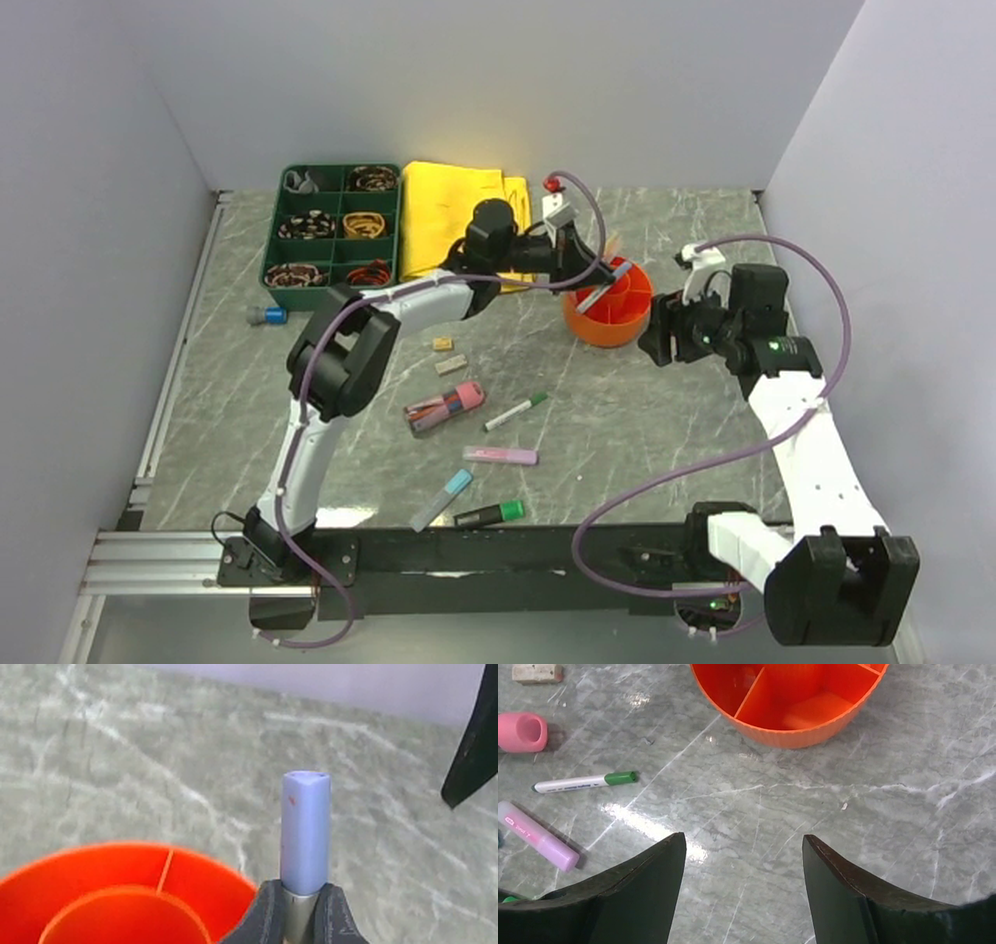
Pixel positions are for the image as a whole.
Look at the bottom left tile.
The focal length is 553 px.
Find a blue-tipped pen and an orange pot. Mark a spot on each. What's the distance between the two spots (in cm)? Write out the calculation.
Blue-tipped pen: pixel (304, 821), depth ≈ 13.6 cm
Orange pot: pixel (108, 913), depth ≈ 22.1 cm
Difference in the image plane ≈ 9.0 cm
Depth difference = 22.1 − 13.6 = 8.5 cm
Straight-line distance = √(difference in the image plane² + depth difference²) = √(9.0² + 8.5²) = 12.4 cm
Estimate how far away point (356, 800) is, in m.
0.466
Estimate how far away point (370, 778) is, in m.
0.490
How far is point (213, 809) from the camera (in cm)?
41.6
